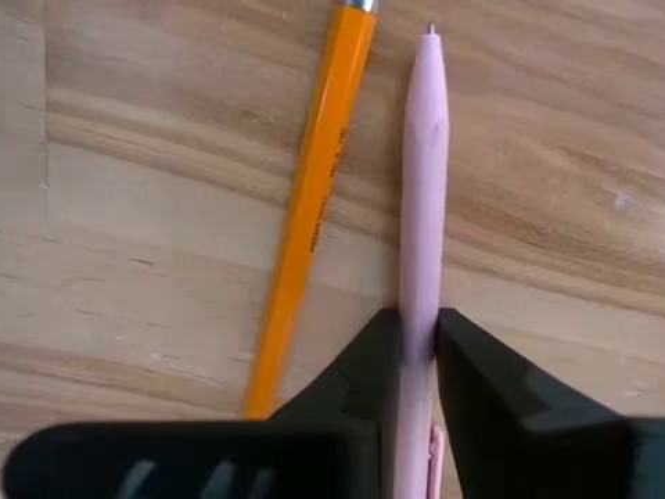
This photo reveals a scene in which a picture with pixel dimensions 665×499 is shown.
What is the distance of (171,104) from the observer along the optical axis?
0.092 m

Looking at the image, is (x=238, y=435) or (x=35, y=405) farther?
(x=35, y=405)

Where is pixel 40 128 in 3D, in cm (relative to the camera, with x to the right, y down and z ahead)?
(-5.8, -2.4, 9.6)

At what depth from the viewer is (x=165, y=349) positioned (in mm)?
117

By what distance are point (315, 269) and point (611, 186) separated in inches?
2.75

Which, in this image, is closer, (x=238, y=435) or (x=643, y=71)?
(x=238, y=435)

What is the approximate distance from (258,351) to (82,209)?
0.051 meters

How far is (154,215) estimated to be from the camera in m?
0.102

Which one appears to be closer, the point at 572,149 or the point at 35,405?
the point at 572,149

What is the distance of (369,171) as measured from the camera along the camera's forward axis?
9.6cm

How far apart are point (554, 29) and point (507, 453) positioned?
3.03 inches

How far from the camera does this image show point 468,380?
0.075 metres

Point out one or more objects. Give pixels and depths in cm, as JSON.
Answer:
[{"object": "orange pencil", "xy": [316, 180], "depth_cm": 9.4}, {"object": "pale pink pen", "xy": [423, 153], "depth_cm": 8.9}]

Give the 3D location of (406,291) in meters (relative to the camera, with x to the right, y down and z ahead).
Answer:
(0.017, 0.010, 0.102)

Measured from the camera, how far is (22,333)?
0.117 m

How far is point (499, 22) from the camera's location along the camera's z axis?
8.3 cm

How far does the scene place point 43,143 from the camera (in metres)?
0.097

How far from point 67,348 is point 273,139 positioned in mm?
76
